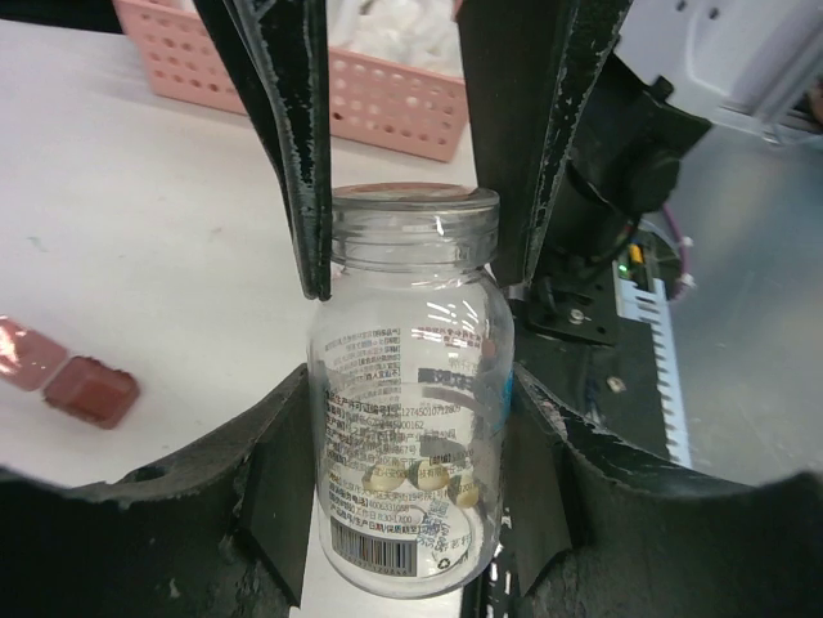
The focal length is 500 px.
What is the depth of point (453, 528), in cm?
11.3
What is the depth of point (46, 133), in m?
0.378
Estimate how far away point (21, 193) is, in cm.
34.3
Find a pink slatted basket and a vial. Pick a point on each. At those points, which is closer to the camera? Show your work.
Pink slatted basket: pixel (392, 106), depth ≈ 40.7 cm
Vial: pixel (413, 341), depth ≈ 10.1 cm
Comparison: 10.1 < 40.7
Answer: vial
